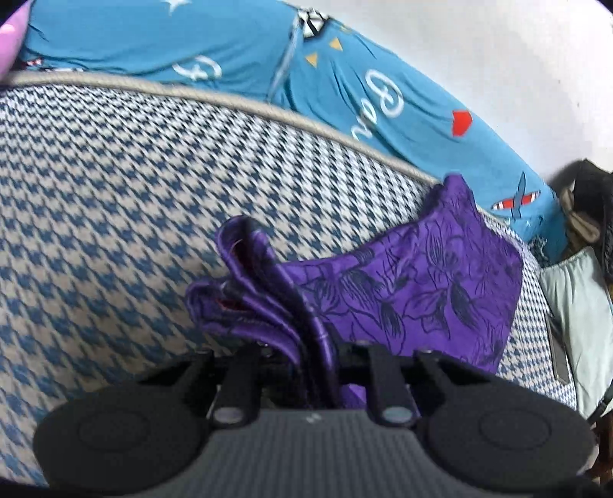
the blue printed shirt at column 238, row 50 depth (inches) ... 12.4
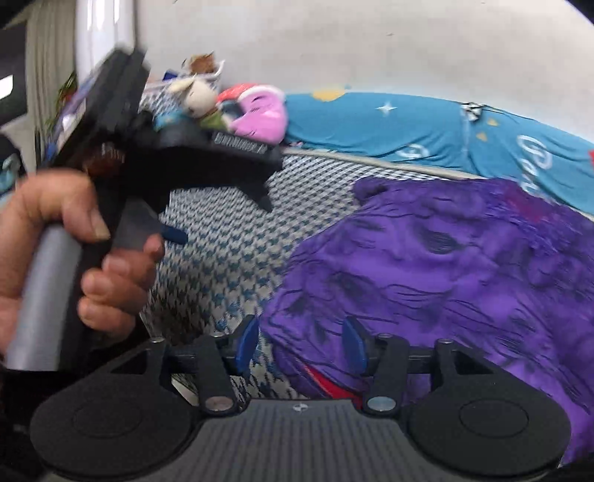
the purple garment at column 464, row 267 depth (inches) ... 9.2
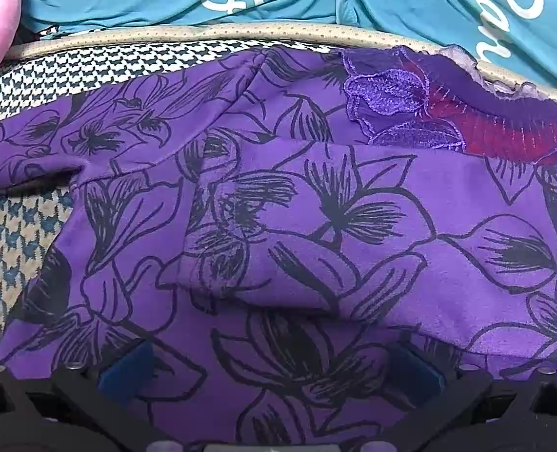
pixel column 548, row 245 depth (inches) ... 6.3
